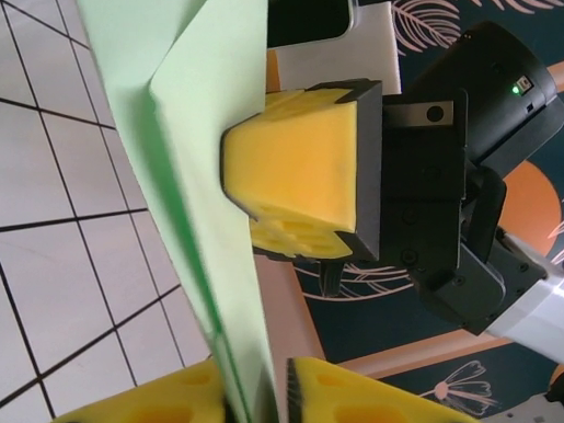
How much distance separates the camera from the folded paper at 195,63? 9.0 centimeters
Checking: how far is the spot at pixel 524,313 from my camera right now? 27.3 centimeters
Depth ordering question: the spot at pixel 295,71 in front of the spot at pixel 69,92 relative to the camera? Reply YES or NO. YES
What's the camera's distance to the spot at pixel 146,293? 44.0 centimeters
